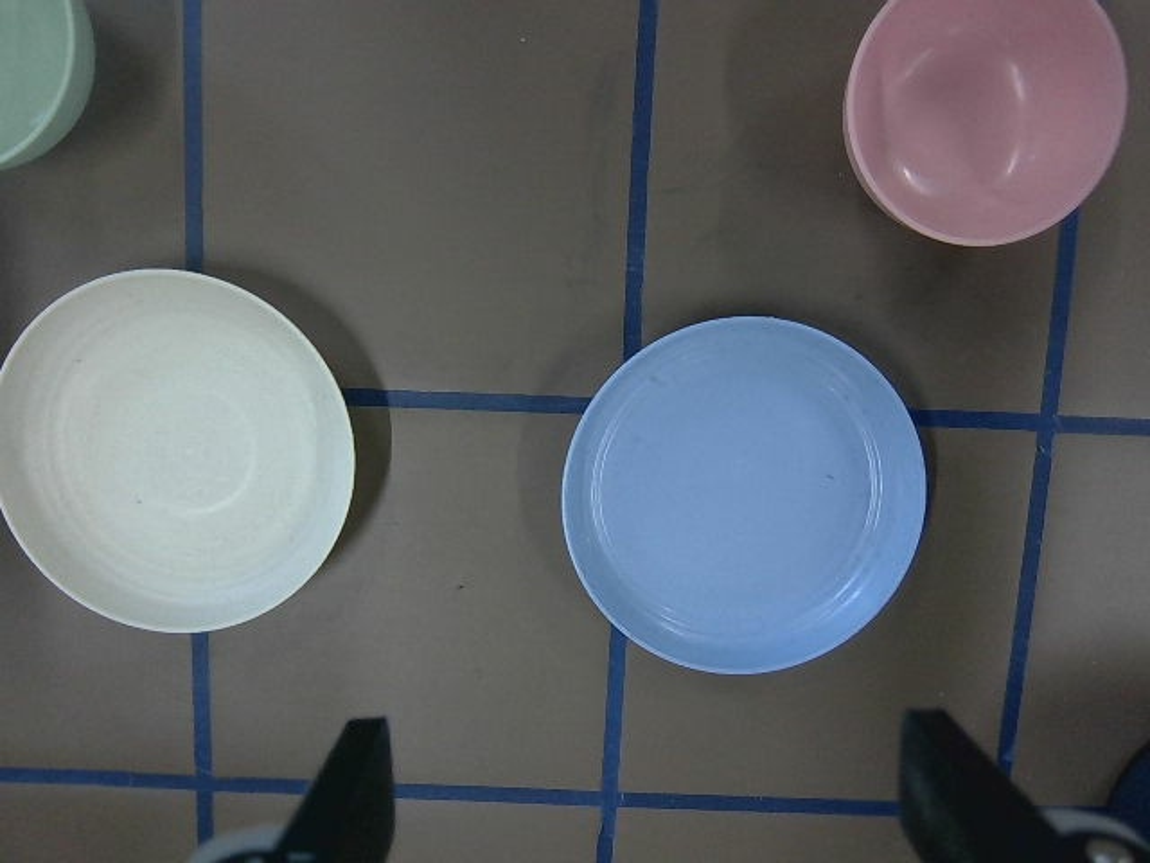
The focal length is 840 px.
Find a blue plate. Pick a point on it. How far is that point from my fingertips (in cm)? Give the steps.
Where the fingertips would meet: pixel (640, 732), depth ≈ 16.0 cm
Blue plate: pixel (744, 477), depth ≈ 48.0 cm
Ahead = object depth − fingertip depth = 48.0 − 16.0 = 32.0 cm
Right of the fingertips ≈ 8.4 cm
Down from the fingertips ≈ -3.1 cm
Distance = √(ahead² + right² + down²) = √(32.0² + 8.4² + (-3.1)²) = 33.2 cm
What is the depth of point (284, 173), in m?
0.46
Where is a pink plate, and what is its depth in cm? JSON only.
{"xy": [983, 112], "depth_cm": 44.3}
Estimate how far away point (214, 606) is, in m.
0.47
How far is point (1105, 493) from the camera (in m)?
0.48
